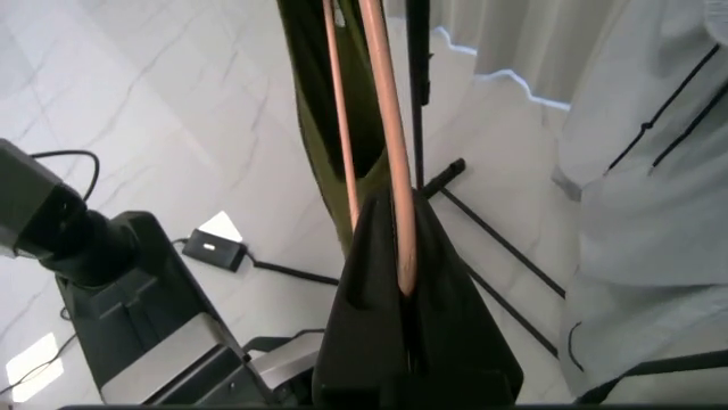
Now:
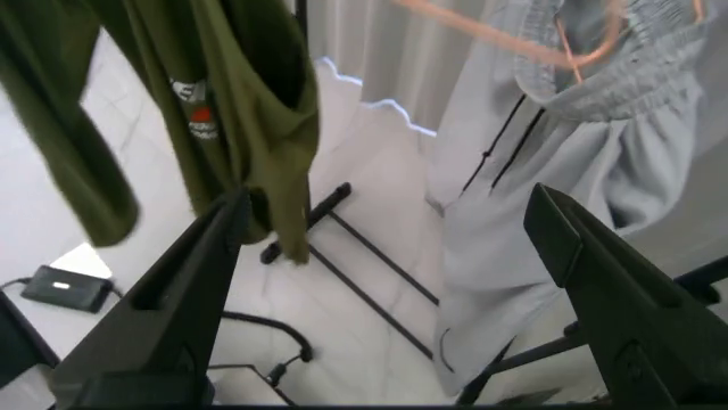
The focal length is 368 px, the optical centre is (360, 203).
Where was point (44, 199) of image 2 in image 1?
[194, 173]
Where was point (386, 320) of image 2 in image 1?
[499, 304]
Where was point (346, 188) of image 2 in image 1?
[460, 164]
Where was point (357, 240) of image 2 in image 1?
[470, 219]
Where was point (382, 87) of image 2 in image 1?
[500, 56]
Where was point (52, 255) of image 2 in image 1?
[200, 220]
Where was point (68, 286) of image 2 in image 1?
[214, 247]
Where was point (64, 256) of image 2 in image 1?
[208, 221]
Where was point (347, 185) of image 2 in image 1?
[461, 161]
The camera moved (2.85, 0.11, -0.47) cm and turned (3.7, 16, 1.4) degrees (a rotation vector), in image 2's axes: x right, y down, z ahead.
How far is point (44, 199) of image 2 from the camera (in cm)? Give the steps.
Match in image 1: (194, 173)
Lens distortion: small
Without the rotation = (194, 173) rotated by (-3.7, -16, -1.4) degrees = (48, 200)
Disparity in x = 48 - 44 = 4 px, too small to triangulate
Depth by eye: about 124.0 cm
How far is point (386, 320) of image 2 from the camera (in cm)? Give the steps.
Match in image 1: (499, 304)
Lens distortion: small
Without the rotation = (499, 304) rotated by (-3.7, -16, -1.4) degrees = (394, 321)
Disparity in x = 394 - 386 = 8 px, too small to triangulate
Depth by eye: about 112.5 cm
